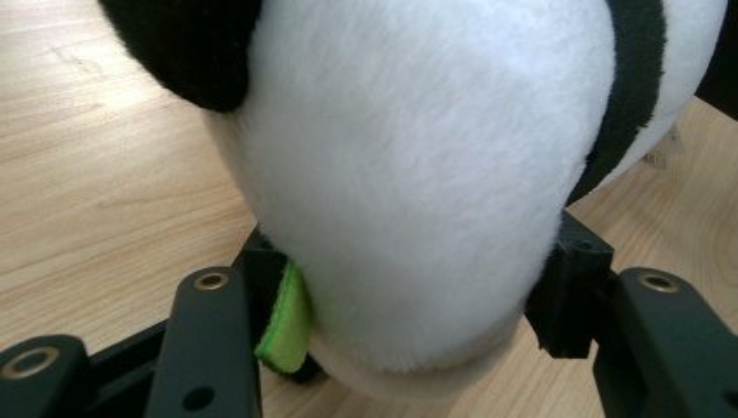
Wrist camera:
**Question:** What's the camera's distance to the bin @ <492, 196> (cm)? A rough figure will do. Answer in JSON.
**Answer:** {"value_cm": null}

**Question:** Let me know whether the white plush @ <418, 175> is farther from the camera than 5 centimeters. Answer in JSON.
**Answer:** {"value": true}

